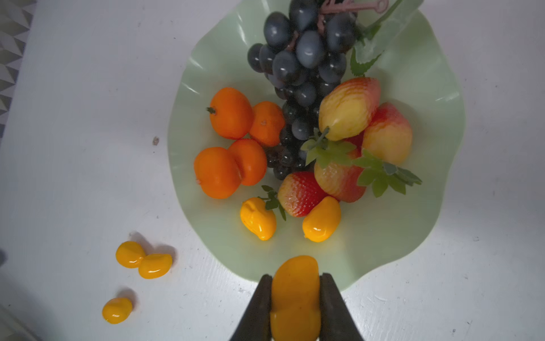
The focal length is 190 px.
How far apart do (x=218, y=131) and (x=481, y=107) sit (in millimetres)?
222

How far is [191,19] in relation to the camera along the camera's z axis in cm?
23.6

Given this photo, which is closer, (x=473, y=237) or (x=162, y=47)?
(x=473, y=237)

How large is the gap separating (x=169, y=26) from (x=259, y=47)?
18.7 centimetres

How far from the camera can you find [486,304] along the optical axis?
0.500 ft

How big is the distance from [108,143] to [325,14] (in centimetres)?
30.9

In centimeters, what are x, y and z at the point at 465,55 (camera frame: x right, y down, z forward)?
(15.5, -9.1, 15.8)

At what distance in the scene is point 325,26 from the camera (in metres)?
0.108

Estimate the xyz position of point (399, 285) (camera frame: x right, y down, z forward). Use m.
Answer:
(0.107, 0.091, 0.167)

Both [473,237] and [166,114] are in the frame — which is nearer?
[473,237]

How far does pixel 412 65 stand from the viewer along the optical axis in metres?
0.130

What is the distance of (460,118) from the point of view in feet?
0.396

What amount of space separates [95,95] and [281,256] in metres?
0.338

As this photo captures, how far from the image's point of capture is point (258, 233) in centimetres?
16.8

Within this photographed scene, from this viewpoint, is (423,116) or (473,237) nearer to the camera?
(423,116)

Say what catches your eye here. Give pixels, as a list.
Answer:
- pale green fruit bowl (413, 206)

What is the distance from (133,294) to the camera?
24.3 centimetres

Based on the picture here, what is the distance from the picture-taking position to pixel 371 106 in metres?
0.122
